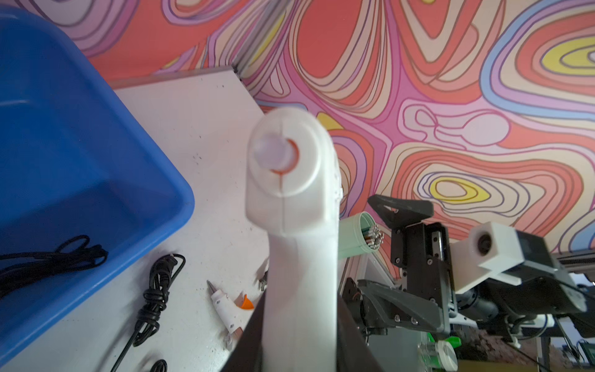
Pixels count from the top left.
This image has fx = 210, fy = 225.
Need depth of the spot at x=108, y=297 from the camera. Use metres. Approximately 0.297 metres.
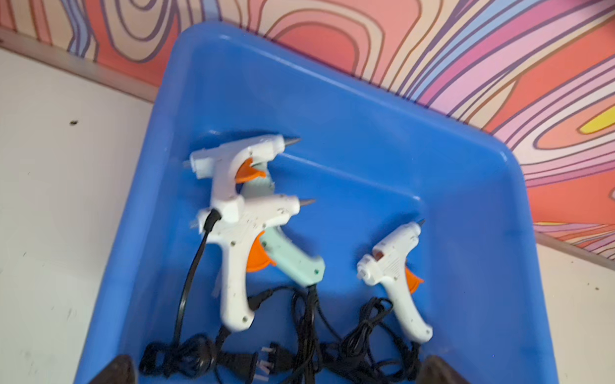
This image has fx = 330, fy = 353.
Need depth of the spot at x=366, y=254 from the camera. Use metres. Approximately 0.428 metres.
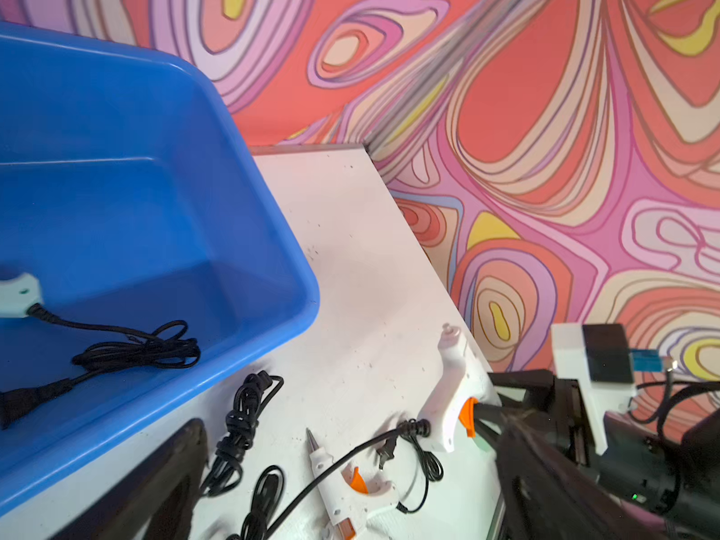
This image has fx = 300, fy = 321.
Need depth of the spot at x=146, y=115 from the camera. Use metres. Approximately 0.334 metres.
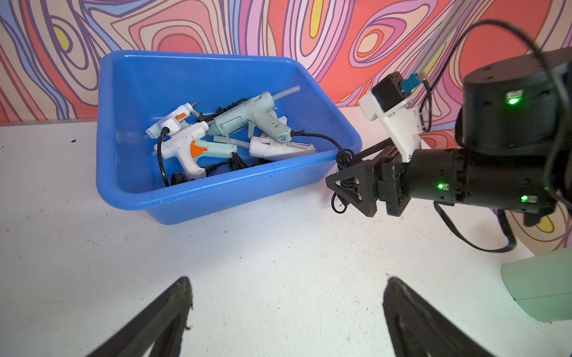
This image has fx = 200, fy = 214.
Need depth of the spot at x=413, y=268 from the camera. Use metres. Approximately 0.391 metres.
